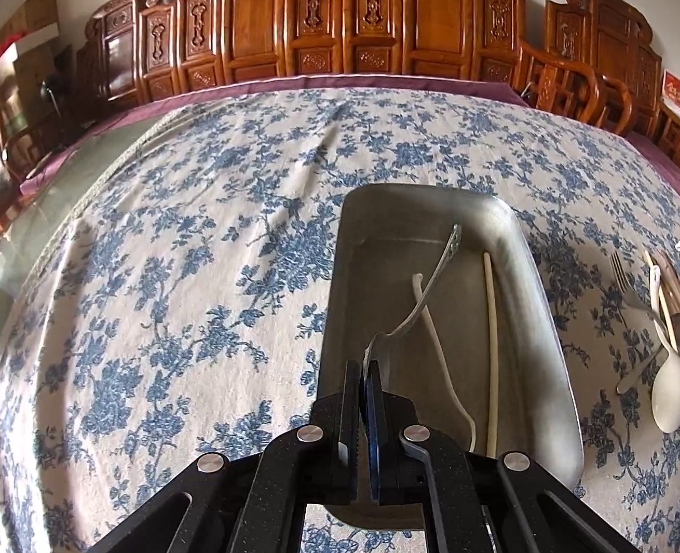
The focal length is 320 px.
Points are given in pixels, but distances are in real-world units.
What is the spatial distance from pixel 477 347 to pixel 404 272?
7.7 centimetres

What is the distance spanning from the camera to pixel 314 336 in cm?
20.7

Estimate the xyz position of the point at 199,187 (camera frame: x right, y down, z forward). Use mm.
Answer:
(-164, -104, 336)

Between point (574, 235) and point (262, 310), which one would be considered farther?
point (574, 235)

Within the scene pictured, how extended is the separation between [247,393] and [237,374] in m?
0.015

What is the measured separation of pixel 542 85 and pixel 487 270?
0.981 metres

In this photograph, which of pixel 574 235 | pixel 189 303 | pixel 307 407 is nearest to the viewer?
pixel 307 407

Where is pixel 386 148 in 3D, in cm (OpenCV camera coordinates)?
(5.5, -15.7, 36.7)

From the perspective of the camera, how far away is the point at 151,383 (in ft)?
0.611

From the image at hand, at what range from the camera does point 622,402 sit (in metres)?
0.149

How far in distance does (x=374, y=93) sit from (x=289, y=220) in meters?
0.386

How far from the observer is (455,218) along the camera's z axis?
0.231m

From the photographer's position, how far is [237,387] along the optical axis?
0.185 m

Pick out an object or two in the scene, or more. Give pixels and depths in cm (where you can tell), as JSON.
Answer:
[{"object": "shiny metal spoon", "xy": [443, 262]}, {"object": "rectangular steel tray", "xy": [544, 301], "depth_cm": 15.0}]

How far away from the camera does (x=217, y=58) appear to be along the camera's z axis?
101.5 cm

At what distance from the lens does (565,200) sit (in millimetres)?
299

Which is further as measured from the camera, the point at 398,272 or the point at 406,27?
the point at 406,27

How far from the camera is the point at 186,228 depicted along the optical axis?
29.0 centimetres
